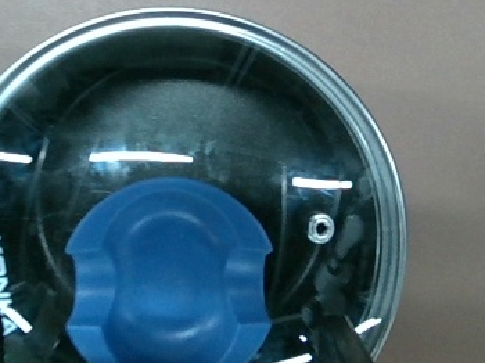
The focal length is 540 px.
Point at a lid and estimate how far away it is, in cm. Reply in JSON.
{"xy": [182, 97], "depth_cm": 21.5}
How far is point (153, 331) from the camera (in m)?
0.152
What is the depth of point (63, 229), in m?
0.201
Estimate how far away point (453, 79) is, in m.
0.283
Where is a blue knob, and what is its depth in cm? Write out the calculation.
Pixel: (169, 319)
Endpoints: (76, 287), (262, 287)
Span in pixels = 262 − 76 = 186 px
Real span ≈ 5.3 cm
Depth = focal length × real span / span in pixels = 540 × 5.3 / 186 = 15.4 cm
